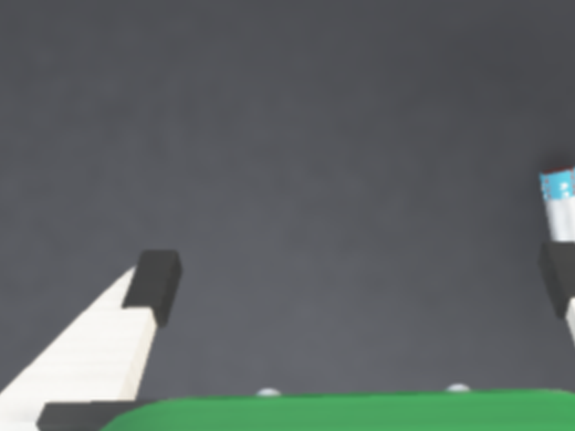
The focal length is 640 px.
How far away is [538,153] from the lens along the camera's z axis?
25.6 cm

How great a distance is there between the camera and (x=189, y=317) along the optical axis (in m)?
0.33

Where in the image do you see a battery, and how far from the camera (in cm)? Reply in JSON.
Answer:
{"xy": [565, 206], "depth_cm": 24.3}

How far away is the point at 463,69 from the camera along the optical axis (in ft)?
0.85

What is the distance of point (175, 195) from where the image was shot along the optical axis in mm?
319

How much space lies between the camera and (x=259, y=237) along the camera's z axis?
0.31 meters
